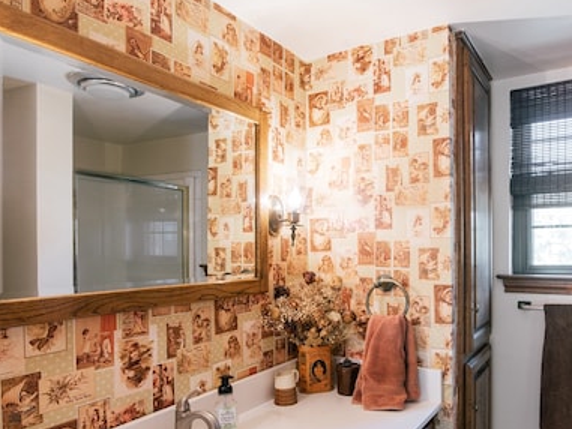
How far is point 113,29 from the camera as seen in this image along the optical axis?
1349 millimetres

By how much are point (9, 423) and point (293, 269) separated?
1.16m

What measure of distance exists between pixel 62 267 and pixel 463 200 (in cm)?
143

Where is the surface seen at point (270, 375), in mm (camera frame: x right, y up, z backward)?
(-55, -658, -1758)

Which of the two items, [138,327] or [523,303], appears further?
[523,303]

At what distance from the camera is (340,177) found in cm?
196

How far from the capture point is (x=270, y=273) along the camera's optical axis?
185cm

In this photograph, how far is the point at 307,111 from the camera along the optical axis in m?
2.10

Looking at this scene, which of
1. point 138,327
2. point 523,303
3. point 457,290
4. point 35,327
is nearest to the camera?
point 35,327

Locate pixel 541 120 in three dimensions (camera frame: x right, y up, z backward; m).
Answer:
(1.29, 0.47, -2.15)

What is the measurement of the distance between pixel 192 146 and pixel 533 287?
5.69 ft

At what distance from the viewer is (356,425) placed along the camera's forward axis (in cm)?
145

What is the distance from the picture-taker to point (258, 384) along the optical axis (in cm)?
169

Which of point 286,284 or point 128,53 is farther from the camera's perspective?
point 286,284

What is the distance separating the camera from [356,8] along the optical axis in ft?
5.45

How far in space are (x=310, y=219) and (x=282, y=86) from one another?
593mm

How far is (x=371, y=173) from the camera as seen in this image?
1873 mm

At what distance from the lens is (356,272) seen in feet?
6.18

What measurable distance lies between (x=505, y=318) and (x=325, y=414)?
1169 millimetres

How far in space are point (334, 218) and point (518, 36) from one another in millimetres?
1086

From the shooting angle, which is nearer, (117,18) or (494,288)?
(117,18)

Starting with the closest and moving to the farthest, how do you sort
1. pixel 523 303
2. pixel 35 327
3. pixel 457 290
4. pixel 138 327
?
pixel 35 327 < pixel 138 327 < pixel 457 290 < pixel 523 303

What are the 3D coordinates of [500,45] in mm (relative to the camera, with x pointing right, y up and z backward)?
(949, 738, -1915)
